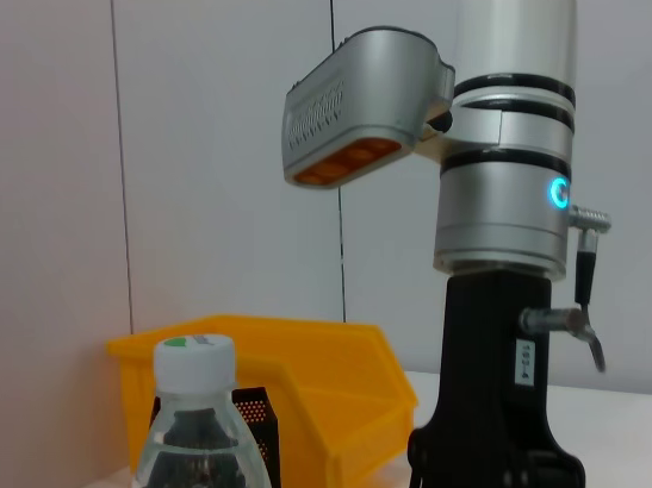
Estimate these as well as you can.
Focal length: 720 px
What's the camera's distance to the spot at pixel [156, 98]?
It's 27.1 in away.
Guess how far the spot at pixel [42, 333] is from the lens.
Maybe 22.4 in.
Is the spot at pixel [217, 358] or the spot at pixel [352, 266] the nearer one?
The nearer one is the spot at pixel [217, 358].
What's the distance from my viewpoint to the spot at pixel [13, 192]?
Around 21.5 in.
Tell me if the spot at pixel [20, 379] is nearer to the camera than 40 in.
yes
